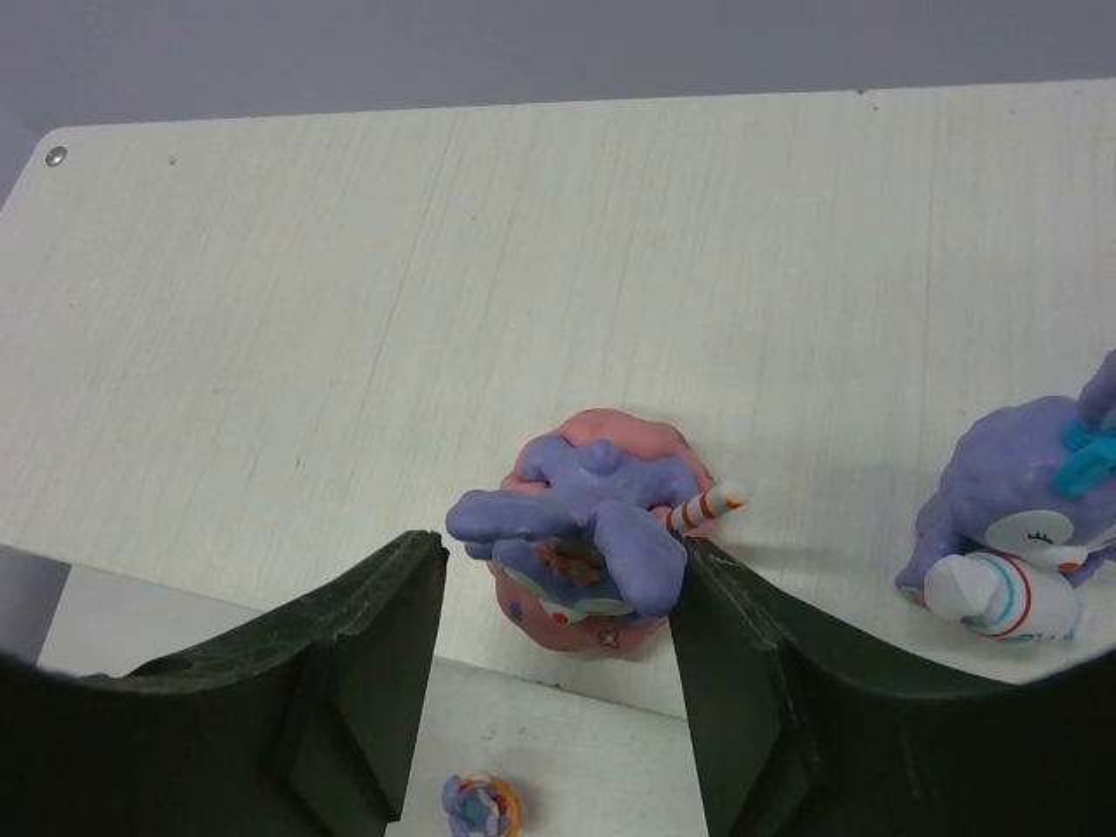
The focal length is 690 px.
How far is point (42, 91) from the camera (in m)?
0.618
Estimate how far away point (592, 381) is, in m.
0.208
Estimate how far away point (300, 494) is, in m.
0.222
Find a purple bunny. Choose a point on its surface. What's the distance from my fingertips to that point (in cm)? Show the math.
Where the fingertips would meet: pixel (540, 502), depth ≈ 14.9 cm
Purple bunny: pixel (1024, 497), depth ≈ 12.0 cm
Forward = object depth - fingertip depth = 12.0 - 14.9 = -2.9 cm
Right of the fingertips ≈ 8.6 cm
Down from the fingertips ≈ -0.4 cm
Total distance = √(forward² + right² + down²) = √((-2.9)² + 8.6² + (-0.4)²) = 9.1 cm
